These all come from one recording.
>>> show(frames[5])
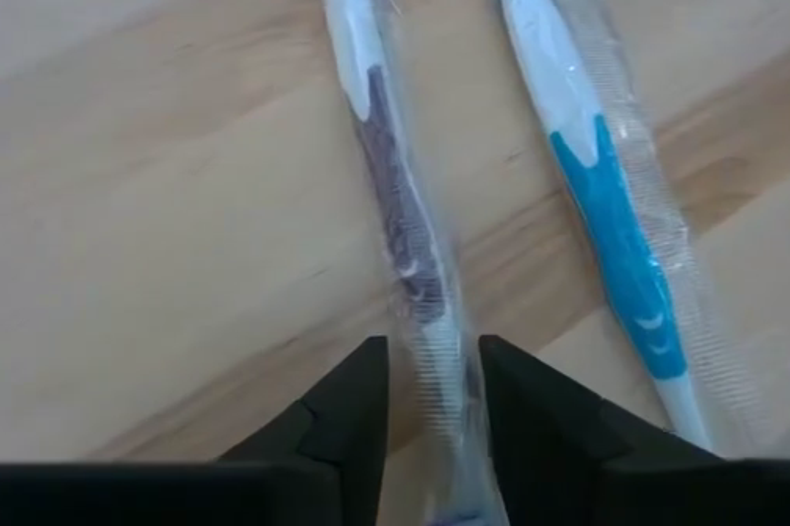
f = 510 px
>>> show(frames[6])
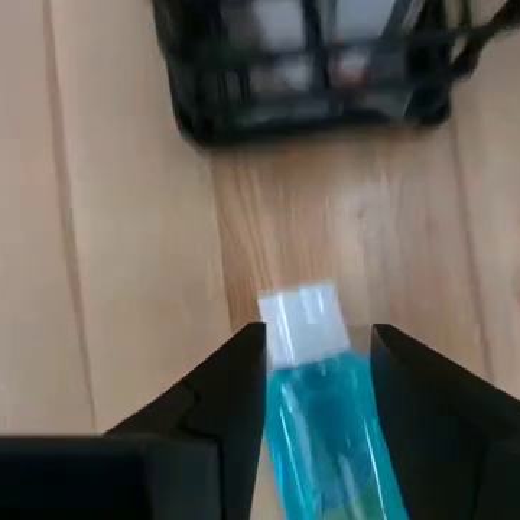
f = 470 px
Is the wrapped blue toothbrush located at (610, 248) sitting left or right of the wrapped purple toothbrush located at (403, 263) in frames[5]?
Right
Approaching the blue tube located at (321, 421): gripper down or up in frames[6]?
Down
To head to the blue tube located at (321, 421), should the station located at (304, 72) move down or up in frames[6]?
Down
